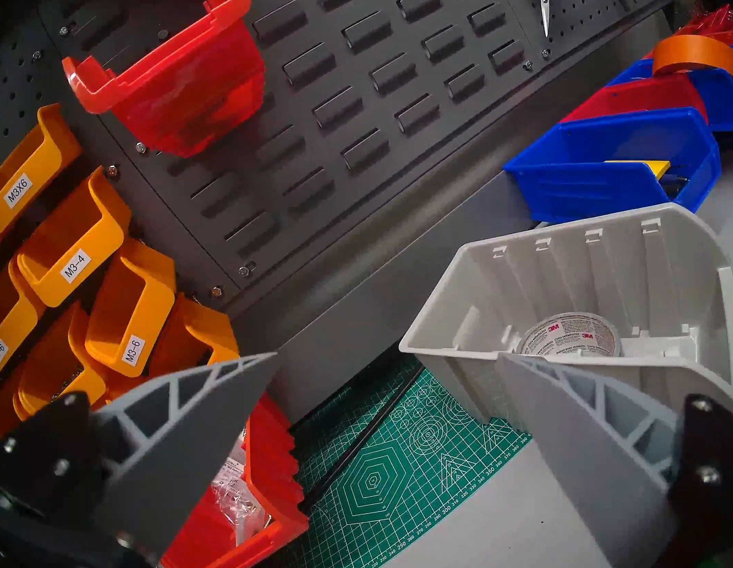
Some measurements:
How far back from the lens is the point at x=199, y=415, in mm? 75 mm.
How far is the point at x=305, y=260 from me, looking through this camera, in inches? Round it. 14 in.
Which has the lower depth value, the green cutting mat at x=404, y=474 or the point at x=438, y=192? The green cutting mat at x=404, y=474.
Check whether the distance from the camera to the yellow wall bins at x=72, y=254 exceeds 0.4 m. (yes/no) No.
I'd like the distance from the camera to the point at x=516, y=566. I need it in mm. 204 mm.
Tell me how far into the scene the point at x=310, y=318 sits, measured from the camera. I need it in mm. 382 mm.
